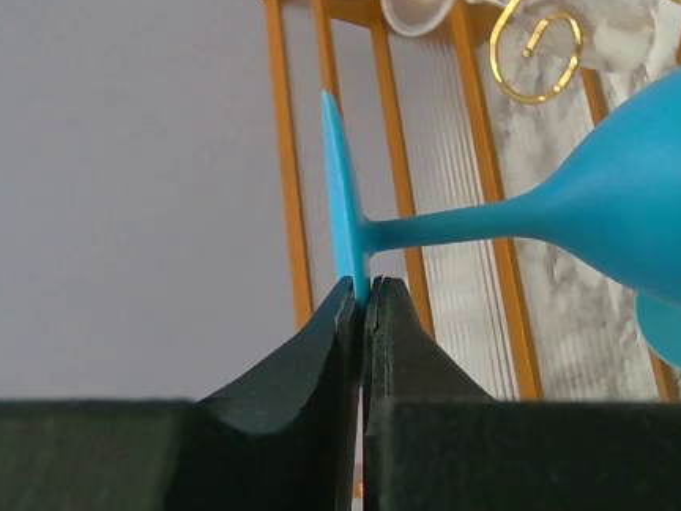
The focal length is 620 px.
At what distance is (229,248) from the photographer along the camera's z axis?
749 mm

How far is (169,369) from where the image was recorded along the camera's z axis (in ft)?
2.50

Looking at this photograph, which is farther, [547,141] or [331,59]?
[547,141]

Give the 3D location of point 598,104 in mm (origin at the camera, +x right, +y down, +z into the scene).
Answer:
(267, -156, 610)

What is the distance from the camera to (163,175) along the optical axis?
0.68m

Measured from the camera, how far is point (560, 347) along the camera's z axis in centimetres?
67.1

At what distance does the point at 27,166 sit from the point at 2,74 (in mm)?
86

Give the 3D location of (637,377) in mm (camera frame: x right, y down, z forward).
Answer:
(294, 121, 593)

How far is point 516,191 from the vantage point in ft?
2.37

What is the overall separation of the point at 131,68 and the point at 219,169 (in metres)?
0.14

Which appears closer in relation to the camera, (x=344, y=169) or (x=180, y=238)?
(x=344, y=169)

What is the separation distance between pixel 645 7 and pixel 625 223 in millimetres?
562

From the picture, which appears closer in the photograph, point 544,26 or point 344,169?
point 344,169

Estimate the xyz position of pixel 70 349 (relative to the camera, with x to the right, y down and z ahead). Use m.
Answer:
(-0.287, 0.099, 0.693)

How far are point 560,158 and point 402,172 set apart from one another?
7.08 inches

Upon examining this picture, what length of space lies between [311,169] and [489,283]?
30.1 centimetres

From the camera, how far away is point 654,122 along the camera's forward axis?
0.421 ft

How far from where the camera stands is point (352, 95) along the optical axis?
0.73 m

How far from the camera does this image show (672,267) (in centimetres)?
12.8

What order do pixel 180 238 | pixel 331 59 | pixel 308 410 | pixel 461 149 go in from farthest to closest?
pixel 461 149
pixel 180 238
pixel 331 59
pixel 308 410

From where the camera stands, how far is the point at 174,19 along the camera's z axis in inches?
24.88

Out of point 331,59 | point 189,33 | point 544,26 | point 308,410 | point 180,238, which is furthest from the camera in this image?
point 180,238

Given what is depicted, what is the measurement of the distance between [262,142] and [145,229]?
6.34 inches
